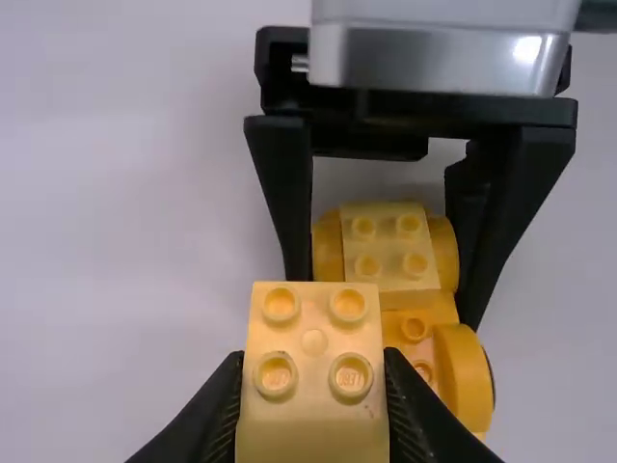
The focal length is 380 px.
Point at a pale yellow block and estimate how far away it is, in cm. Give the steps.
Location: (313, 424)
Edges: (243, 372), (384, 372)
Size in the image = 384 − 243 = 141 px
Physical size ≈ 3.1 cm
Depth = focal length × physical size / size in the image = 380 × 3.1 / 141 = 8.4 cm
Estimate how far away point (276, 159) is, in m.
0.118
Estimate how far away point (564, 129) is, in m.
0.115
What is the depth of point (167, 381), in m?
0.154
